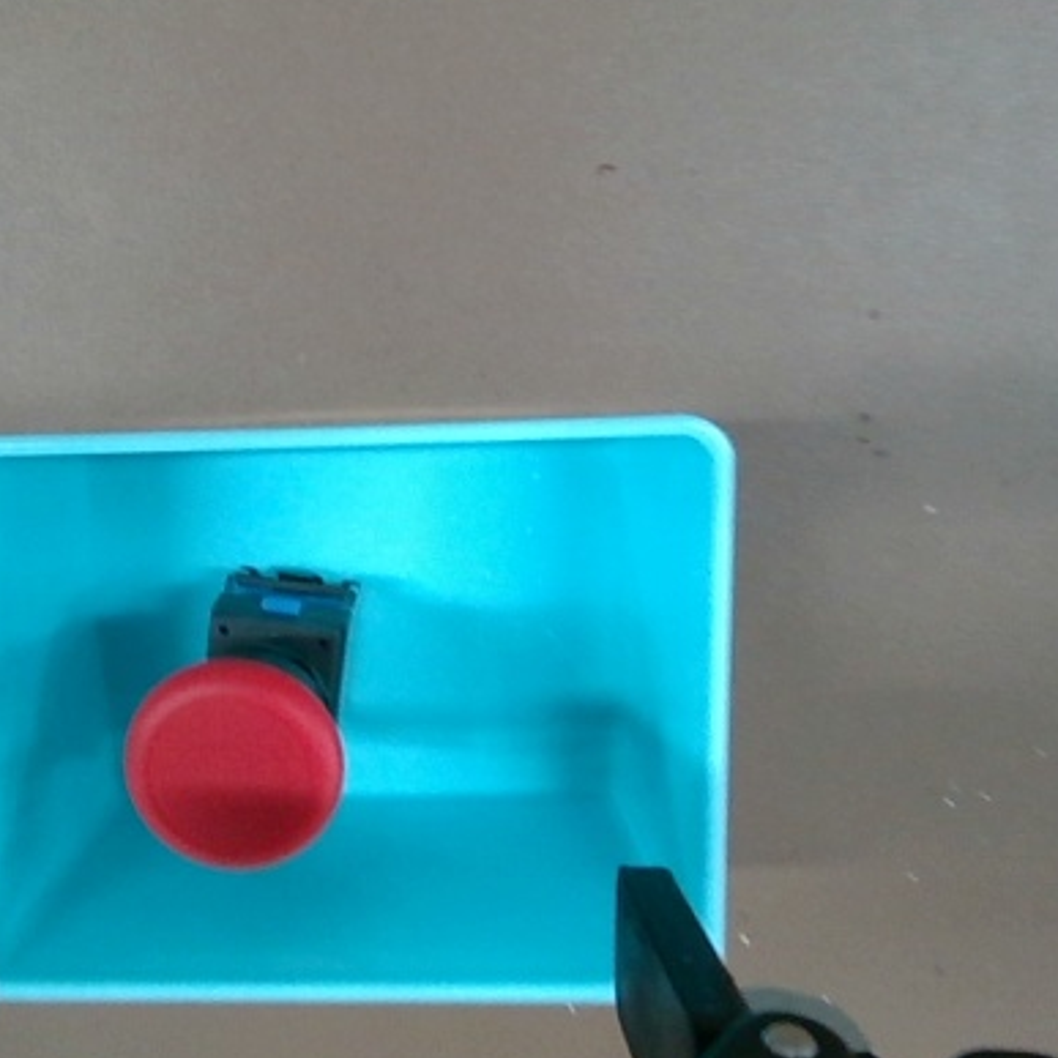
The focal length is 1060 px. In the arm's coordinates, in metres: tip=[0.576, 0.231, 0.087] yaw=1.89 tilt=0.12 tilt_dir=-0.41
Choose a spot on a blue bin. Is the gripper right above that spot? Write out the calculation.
Blue bin: at (539, 654)
Where the gripper would land: (326, 827)
Gap right in the picture ≈ 0.043 m
Gap up in the picture ≈ 0.007 m
Picture right, in the arm's axes = (cos(yaw), sin(yaw)) = (cos(1.89), sin(1.89)) = (-0.314, 0.949)
Picture up, in the arm's axes = (-sin(yaw), cos(yaw)) = (-0.949, -0.314)
Move = gap right · picture right + gap up · picture up = 0.043 · (-0.314, 0.949) + 0.007 · (-0.949, -0.314) = (-0.020, 0.039) m
Goal = tip + move = (0.576, 0.231) + (-0.020, 0.039) = (0.556, 0.270) m
Distance to move = √((-0.020)² + 0.039²) = 0.044 m
Lined up (within 0.02 m)? 0.044 ≥ 0.02, so no
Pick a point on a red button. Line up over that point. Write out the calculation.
Red button: at (236, 744)
Where the gripper would land: (326, 827)
Gap right in the picture ≈ -0.015 m
Gap up in the picture ≈ 0.015 m
Picture right, in the arm's axes = (cos(yaw), sin(yaw)) = (cos(1.89), sin(1.89)) = (-0.314, 0.949)
Picture up, in the arm's axes = (-sin(yaw), cos(yaw)) = (-0.949, -0.314)
Move = gap right · picture right + gap up · picture up = -0.015 · (-0.314, 0.949) + 0.015 · (-0.949, -0.314) = (-0.010, -0.019) m
Goal = tip + move = (0.576, 0.231) + (-0.010, -0.019) = (0.566, 0.212) m
Distance to move = √((-0.010)² + (-0.019)²) = 0.021 m
Lined up already (within 0.02 m)? 0.021 ≥ 0.02, so no
